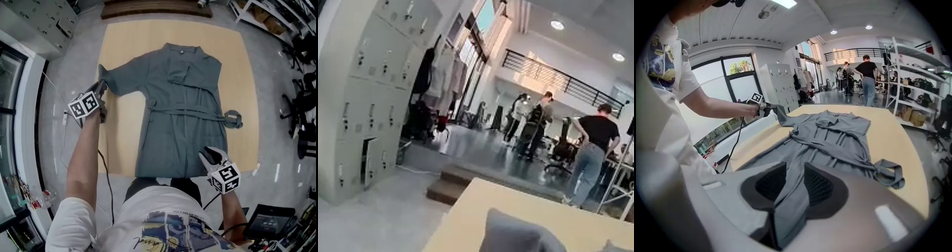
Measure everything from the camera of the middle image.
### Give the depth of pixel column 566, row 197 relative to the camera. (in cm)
225.9

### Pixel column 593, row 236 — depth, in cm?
36.6

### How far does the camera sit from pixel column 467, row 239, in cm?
30.5

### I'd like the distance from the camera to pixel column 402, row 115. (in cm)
211.5

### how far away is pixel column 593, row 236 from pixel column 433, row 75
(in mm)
2750

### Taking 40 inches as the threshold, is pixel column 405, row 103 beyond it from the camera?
Yes.

